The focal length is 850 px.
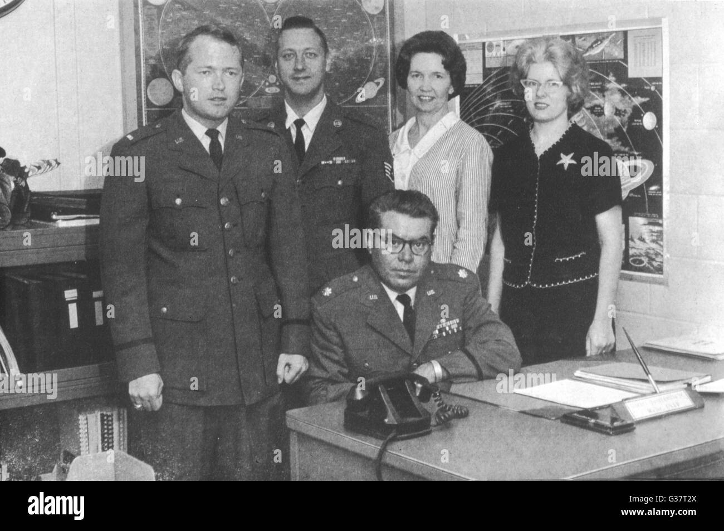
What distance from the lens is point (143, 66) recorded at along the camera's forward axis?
2719mm

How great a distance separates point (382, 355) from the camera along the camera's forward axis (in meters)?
2.14

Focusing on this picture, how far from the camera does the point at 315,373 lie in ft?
6.73

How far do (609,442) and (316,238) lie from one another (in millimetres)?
1226

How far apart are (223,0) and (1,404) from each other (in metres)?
1.47

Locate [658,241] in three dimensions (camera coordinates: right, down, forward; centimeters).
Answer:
(91, -7, 261)

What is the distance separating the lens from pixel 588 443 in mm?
1568

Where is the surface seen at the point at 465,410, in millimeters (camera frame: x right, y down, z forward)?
(211, 295, 1728)

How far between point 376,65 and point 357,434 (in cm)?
189

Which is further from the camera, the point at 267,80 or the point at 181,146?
the point at 267,80

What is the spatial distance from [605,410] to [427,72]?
136 cm

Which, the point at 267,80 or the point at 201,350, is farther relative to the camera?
the point at 267,80

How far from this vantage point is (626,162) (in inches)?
105

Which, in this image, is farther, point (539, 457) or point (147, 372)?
point (147, 372)

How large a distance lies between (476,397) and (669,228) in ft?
3.44

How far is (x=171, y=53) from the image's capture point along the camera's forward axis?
2742 mm

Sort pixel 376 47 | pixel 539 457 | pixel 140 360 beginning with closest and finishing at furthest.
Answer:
pixel 539 457 < pixel 140 360 < pixel 376 47

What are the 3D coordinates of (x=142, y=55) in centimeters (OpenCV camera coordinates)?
(-70, -67, 271)

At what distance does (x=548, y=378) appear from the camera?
2023 mm

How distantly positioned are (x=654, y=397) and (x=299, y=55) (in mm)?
1463

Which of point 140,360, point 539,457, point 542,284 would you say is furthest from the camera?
point 542,284

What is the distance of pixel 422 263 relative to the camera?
7.07ft
